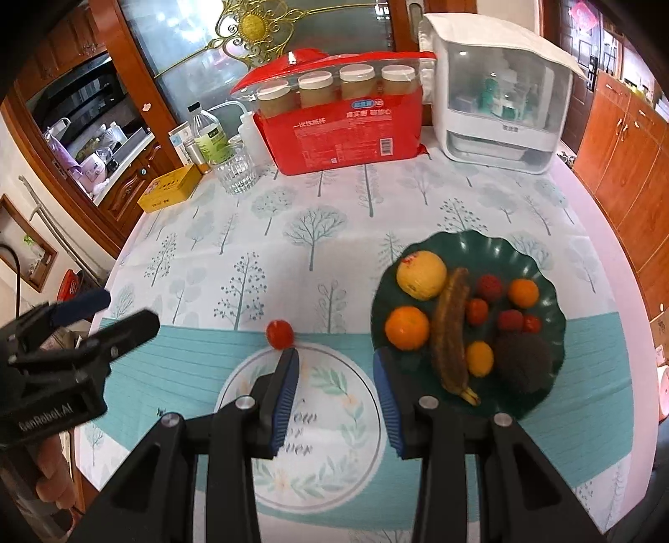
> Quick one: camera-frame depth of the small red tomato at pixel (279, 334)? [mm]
276 mm
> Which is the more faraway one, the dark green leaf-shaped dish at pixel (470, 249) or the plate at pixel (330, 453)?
the dark green leaf-shaped dish
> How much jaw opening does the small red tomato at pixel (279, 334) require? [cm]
3.2 cm
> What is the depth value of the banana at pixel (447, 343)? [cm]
22.4 cm
